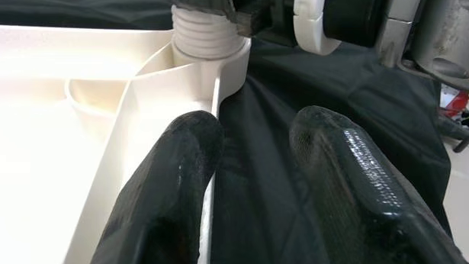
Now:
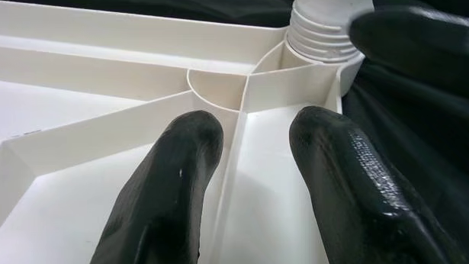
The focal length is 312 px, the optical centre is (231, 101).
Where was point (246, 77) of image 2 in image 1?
[127, 81]
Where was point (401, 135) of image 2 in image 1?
[288, 121]
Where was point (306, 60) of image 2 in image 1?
[192, 59]
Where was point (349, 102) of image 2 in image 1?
[242, 95]
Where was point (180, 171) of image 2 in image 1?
on the gripper
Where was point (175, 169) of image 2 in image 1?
on the gripper
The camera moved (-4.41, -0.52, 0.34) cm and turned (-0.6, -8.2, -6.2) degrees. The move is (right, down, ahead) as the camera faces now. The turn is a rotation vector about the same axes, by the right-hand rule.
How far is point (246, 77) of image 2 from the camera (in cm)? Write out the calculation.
In image 1: (127, 81)
Lens distortion: small
Corrected for the turn = (127, 81) rotated by (0.6, 8.2, 6.2) degrees = (177, 70)
Shift in x = 177 - 246 = -69 px
Pixels from centre = 177 - 231 = -54 px
Depth = (focal length × move right - pixels from centre × move ahead) / shift = (312 × (-4.41) - (-54) × 0.34) / (-69) = (-1375.92 - (-18.36)) / (-69) = -1357.56 / (-69) = 19.7 cm
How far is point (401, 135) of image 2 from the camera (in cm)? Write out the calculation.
In image 1: (288, 121)
Lens distortion: small
Corrected for the turn = (288, 121) rotated by (0.6, 8.2, 6.2) degrees = (333, 127)
Shift in x = 333 - 401 = -68 px
Pixels from centre = 333 - 231 = 102 px
Depth = (focal length × move right - pixels from centre × move ahead) / shift = (312 × (-4.41) - 102 × 0.34) / (-68) = (-1375.92 - 34.68) / (-68) = -1410.6 / (-68) = 20.7 cm
